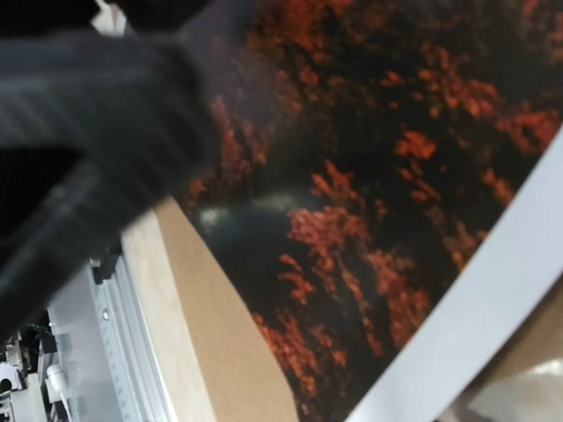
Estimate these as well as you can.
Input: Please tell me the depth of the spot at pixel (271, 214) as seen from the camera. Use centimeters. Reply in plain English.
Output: The spot at pixel (271, 214) lies at roughly 14.7 cm from the camera.
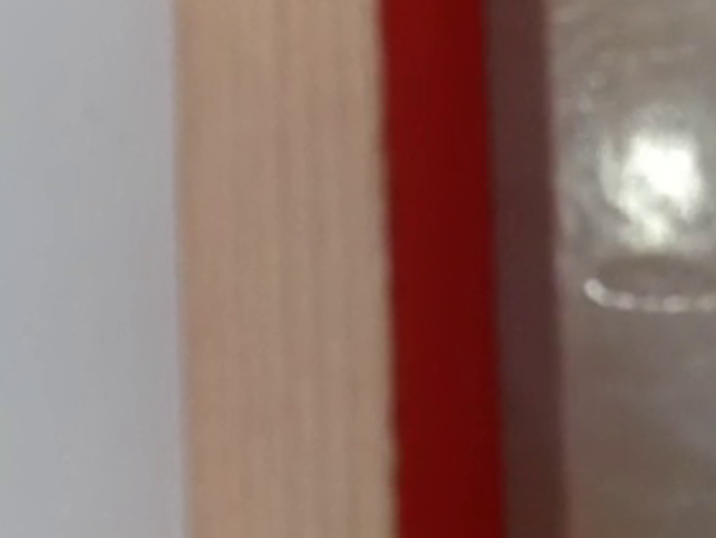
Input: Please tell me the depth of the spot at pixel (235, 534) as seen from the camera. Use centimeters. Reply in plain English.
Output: The spot at pixel (235, 534) lies at roughly 9.1 cm from the camera.
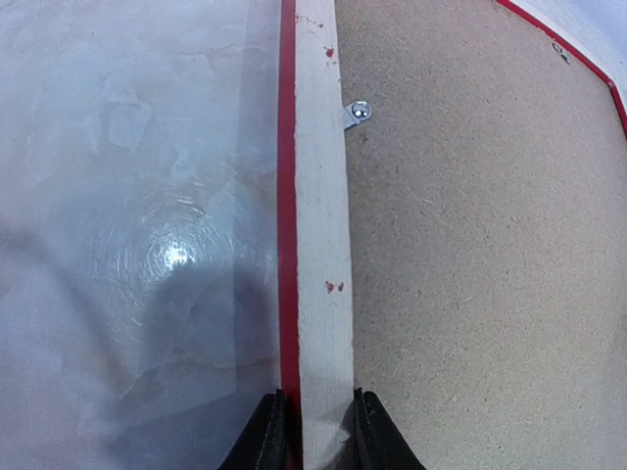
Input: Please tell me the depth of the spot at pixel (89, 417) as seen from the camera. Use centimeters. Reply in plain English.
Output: The spot at pixel (89, 417) lies at roughly 7.8 cm from the camera.
